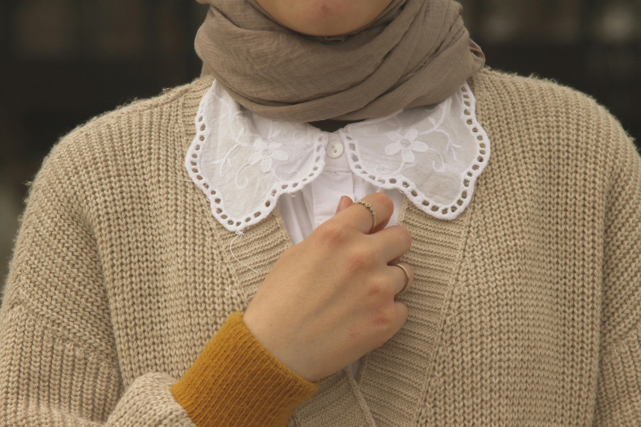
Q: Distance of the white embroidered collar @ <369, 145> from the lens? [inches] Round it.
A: 25 inches
